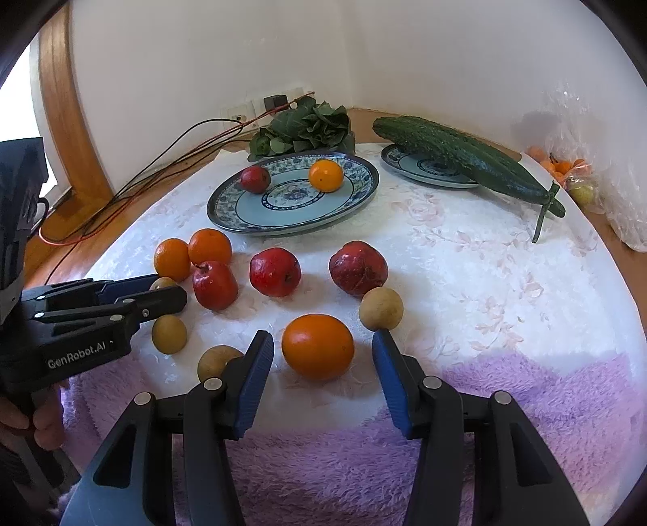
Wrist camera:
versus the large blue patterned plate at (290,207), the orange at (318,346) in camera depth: closer
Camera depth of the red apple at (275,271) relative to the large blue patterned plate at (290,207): closer.
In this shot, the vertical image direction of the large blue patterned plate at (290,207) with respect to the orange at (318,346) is up.
